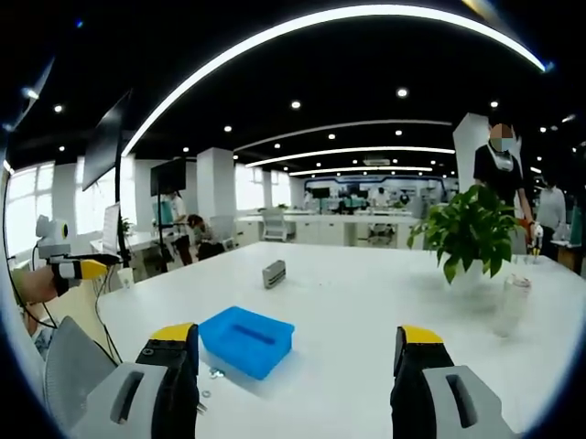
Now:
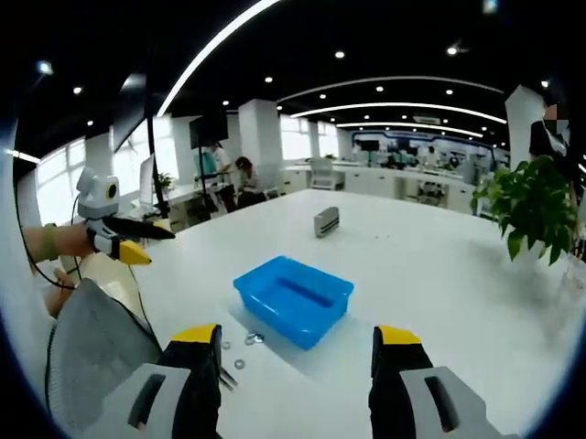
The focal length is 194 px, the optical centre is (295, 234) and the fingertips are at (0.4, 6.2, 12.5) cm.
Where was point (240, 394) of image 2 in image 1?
[209, 418]
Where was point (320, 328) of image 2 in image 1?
[270, 362]
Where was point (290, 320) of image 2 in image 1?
[245, 357]
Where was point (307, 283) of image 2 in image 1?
[256, 327]
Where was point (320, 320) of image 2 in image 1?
[270, 356]
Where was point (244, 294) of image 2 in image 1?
[204, 338]
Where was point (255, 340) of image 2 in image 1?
[217, 375]
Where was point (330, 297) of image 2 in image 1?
[276, 338]
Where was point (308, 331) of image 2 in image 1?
[260, 365]
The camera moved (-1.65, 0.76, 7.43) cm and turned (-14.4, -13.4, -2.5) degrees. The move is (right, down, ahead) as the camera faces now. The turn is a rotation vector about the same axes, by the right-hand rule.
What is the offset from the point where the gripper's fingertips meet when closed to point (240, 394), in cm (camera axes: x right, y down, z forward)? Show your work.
Same point in image 1: (209, 418)
Lens distortion: too large to triangulate
Depth by eye: about 16.8 cm
Right of the camera: about -6.7 cm
Down from the camera: about 19.5 cm
From the fingertips = (right, down, depth) - fingertips = (-6.7, 19.5, 16.8) - (0.4, 6.2, 12.5) = (-7.1, 13.3, 4.3) cm
Between the fingers? no
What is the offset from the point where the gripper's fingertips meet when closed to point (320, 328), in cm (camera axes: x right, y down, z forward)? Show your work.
Same point in image 1: (270, 362)
Lens distortion: too large to triangulate
Depth by eye: about 23.3 cm
Right of the camera: about 3.4 cm
Down from the camera: about 12.5 cm
From the fingertips = (right, down, depth) - fingertips = (3.4, 12.5, 23.3) - (0.4, 6.2, 12.5) = (3.0, 6.3, 10.8) cm
Between the fingers? no
